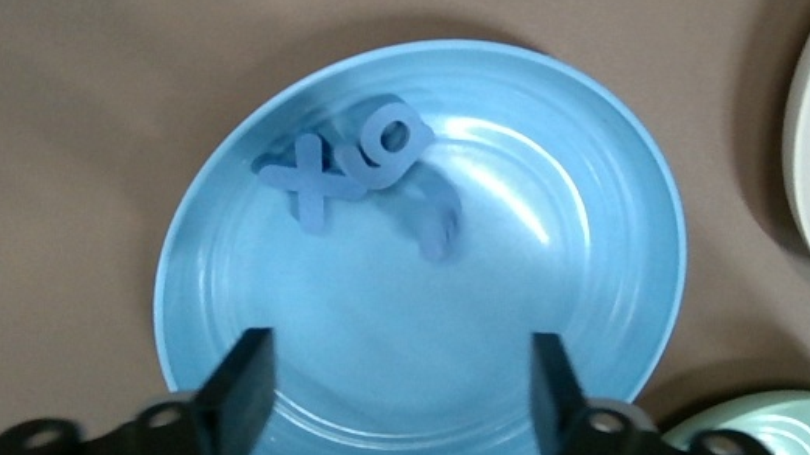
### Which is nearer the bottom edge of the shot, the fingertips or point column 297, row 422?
Point column 297, row 422

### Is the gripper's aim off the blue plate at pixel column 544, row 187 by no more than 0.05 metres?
No

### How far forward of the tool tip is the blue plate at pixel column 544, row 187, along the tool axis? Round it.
0.08 metres

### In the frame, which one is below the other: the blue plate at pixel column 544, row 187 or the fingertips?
The fingertips

